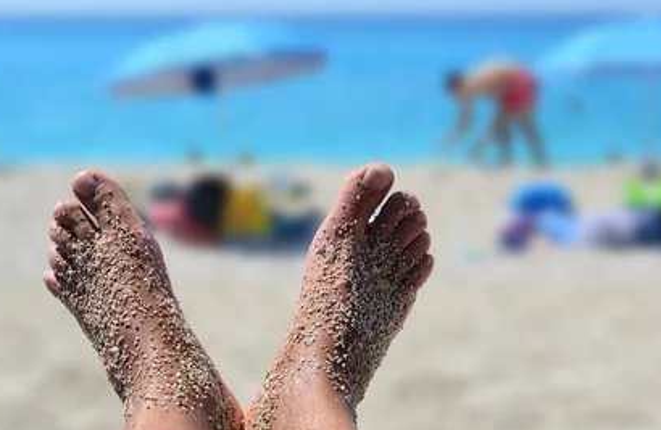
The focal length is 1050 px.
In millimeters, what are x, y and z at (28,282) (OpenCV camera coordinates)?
(-1257, 282, 4318)

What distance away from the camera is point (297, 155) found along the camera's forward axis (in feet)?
52.1

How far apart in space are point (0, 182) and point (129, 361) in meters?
5.36

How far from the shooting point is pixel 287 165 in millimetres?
8674

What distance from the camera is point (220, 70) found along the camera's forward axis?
716cm

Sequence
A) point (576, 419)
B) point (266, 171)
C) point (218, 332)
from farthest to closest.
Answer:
point (266, 171), point (218, 332), point (576, 419)

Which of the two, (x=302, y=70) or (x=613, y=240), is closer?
(x=613, y=240)

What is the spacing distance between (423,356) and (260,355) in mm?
529

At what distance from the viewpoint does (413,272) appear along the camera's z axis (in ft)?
6.80

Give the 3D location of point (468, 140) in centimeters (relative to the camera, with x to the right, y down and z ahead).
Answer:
(190, -103, 1459)

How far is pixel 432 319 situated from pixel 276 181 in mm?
2829

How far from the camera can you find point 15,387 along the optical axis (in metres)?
3.05

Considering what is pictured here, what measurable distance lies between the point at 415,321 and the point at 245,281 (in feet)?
3.18

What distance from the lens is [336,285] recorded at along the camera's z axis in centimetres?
191

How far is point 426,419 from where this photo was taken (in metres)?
2.89

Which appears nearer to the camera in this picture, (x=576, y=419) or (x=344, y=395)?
(x=344, y=395)

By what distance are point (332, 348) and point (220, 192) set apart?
419cm

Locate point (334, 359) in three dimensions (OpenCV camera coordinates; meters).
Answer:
(0.01, 0.24, 1.73)

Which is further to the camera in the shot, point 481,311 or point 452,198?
point 452,198

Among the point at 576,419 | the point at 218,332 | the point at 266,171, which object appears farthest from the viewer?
the point at 266,171

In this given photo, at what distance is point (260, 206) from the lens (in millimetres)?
5812

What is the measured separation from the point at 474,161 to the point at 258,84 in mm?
2615

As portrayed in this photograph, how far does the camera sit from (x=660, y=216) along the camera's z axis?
5.57 metres
